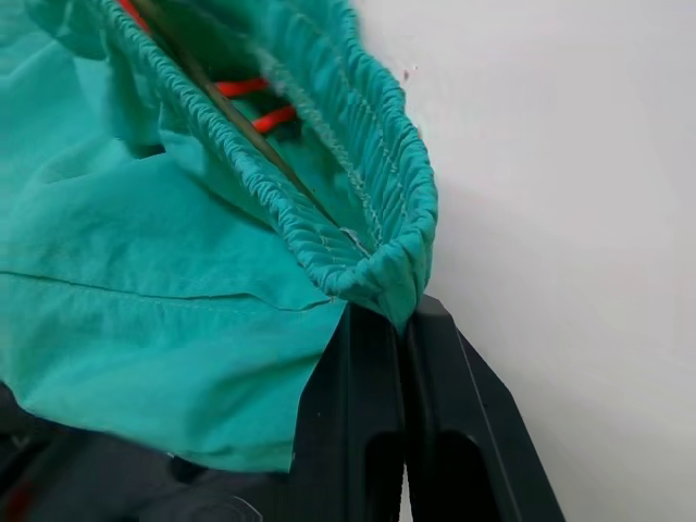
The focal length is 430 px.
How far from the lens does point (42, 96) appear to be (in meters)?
0.166

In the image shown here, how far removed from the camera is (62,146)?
153 millimetres

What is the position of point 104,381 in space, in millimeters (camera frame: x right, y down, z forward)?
(-63, 31, 112)

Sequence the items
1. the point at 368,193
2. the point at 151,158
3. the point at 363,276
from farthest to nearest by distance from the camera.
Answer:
the point at 151,158 → the point at 368,193 → the point at 363,276

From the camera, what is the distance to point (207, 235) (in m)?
0.131

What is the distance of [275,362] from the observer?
104 mm

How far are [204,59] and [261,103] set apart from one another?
0.027 m

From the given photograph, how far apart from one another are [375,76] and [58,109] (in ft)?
0.456

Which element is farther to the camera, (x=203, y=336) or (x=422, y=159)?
(x=203, y=336)

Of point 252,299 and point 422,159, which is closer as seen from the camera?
point 422,159

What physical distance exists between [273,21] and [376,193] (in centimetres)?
6.7

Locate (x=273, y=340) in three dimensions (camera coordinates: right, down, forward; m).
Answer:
(-0.018, 0.020, 0.108)

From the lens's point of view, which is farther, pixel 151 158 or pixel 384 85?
pixel 151 158

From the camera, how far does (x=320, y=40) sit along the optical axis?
0.109 metres

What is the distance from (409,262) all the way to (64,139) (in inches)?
5.86

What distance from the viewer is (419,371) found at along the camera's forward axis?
66 mm

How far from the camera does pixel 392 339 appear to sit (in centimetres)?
6.9

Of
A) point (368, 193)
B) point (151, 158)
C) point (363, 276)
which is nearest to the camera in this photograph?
point (363, 276)

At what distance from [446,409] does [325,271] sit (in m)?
0.028

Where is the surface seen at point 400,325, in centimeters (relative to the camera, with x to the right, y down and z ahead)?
(1.0, 1.1, 7.2)

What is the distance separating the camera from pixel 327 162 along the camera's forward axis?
0.119 m

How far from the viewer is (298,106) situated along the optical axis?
0.123 metres
